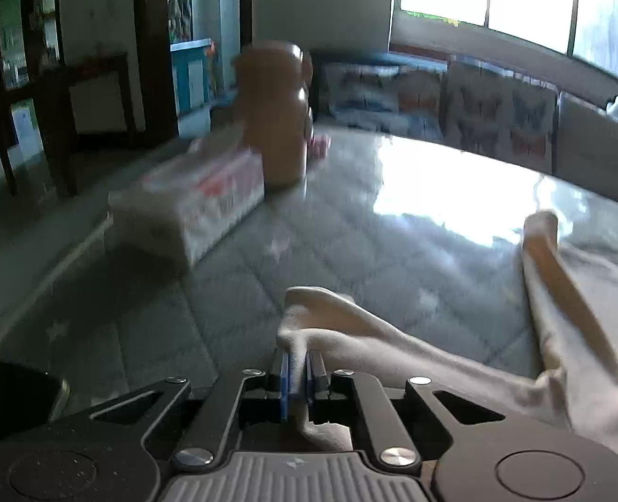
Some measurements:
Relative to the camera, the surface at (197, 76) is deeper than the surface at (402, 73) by 152cm.
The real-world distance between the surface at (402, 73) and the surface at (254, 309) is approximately 164cm.
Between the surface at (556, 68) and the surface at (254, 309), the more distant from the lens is the surface at (556, 68).
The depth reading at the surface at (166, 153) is 230cm.
